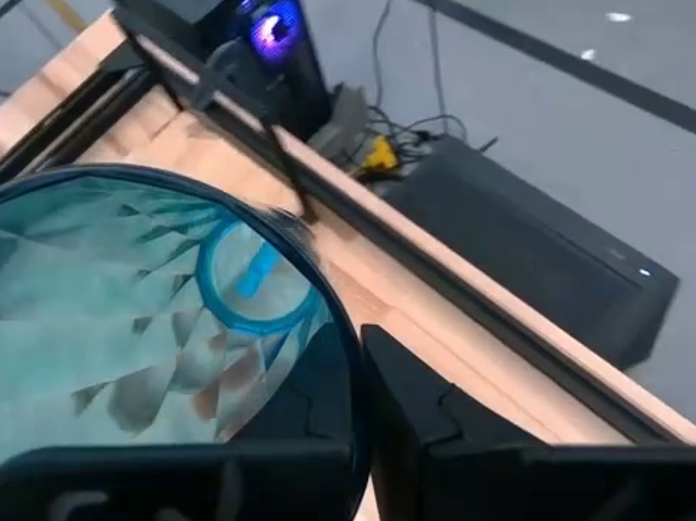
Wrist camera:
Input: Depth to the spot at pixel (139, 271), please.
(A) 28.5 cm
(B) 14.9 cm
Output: (B)
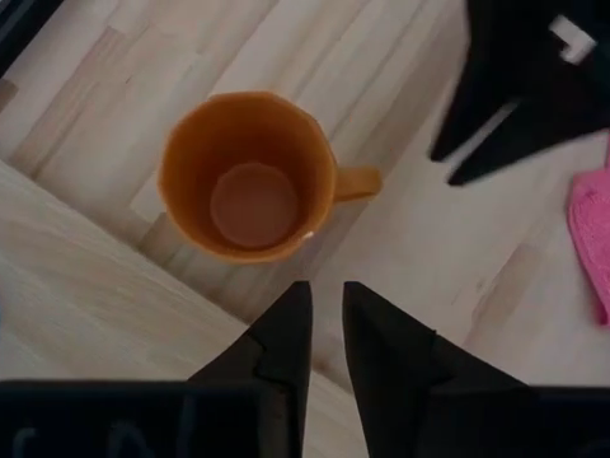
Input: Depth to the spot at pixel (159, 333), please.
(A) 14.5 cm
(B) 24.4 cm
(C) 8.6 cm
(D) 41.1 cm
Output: (B)
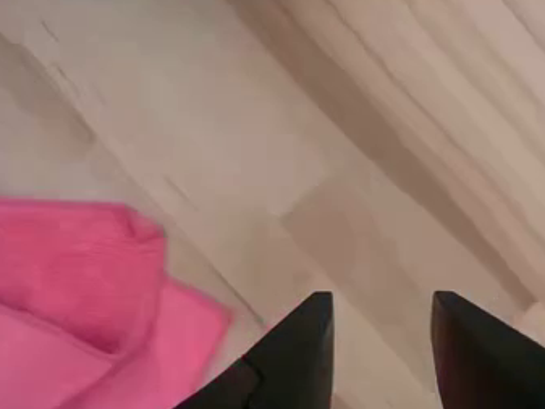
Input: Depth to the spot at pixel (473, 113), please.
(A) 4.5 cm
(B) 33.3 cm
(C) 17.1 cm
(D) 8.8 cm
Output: (B)
